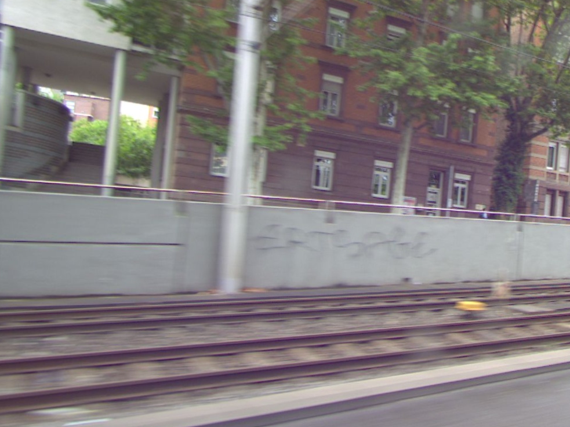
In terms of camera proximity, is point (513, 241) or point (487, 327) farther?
point (513, 241)

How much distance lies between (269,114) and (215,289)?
59.8 feet

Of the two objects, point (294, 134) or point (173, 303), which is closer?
point (173, 303)

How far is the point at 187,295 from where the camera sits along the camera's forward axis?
11.2m

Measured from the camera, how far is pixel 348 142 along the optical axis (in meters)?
30.2

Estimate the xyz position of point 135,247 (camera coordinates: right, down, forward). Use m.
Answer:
(-2.90, 0.65, 11.98)

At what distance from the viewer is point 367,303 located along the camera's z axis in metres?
10.1

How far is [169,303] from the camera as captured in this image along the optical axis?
33.9 ft

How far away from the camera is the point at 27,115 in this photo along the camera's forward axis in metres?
28.6

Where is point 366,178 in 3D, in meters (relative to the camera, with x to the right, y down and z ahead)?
(4.39, -1.83, 30.57)

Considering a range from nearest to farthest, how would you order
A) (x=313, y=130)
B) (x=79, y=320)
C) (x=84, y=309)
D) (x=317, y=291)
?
(x=79, y=320) < (x=84, y=309) < (x=317, y=291) < (x=313, y=130)

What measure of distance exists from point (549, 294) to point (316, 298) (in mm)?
5380

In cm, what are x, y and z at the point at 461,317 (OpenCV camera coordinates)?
(287, 164, 899)

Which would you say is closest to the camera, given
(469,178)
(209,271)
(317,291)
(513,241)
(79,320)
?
(79,320)

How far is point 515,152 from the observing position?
27565mm

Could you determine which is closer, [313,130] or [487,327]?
[487,327]

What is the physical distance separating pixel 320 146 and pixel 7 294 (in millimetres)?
20546

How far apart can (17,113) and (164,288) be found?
19562 mm

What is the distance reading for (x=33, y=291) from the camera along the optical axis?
11.3 meters

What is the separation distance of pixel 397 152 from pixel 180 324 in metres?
18.3

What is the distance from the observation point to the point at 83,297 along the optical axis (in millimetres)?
10710

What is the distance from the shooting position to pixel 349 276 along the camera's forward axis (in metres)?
13.9

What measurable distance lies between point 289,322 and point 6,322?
13.7 feet
